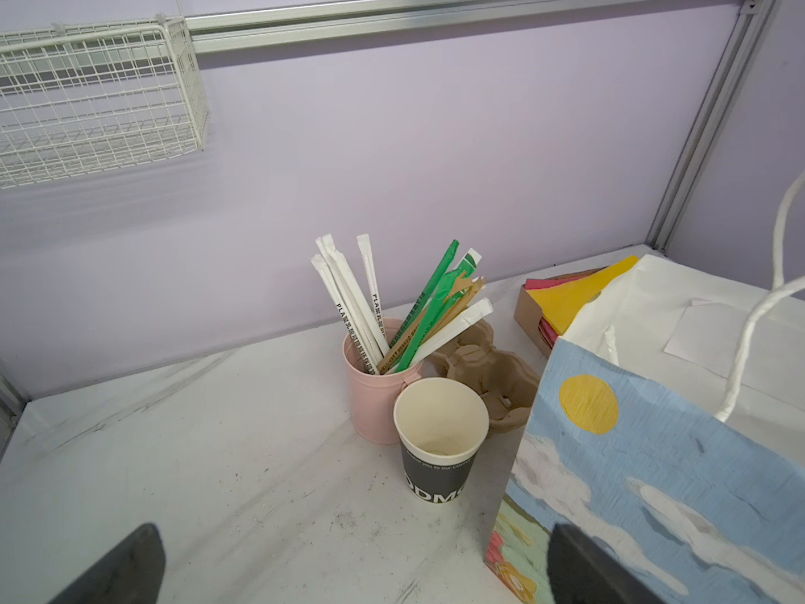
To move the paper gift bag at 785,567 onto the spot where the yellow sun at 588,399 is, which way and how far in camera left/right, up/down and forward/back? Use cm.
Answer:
left 5.1, up 5.5, forward 4.7
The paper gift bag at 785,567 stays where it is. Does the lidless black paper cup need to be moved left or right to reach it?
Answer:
right
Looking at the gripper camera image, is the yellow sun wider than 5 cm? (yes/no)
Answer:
no
